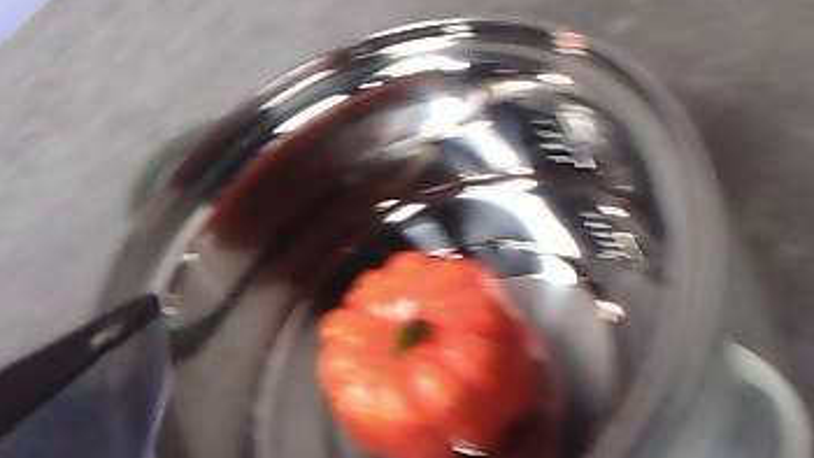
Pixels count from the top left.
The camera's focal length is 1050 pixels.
[request] Swinging the camera to the left, is the steamer located at (668,240) lost from view later or earlier than the middle of the current shot?
[reply] earlier
[request] Which answer, right or left, is the mistaken side of the gripper where the steamer located at (668,240) sits in the camera view?
[reply] left
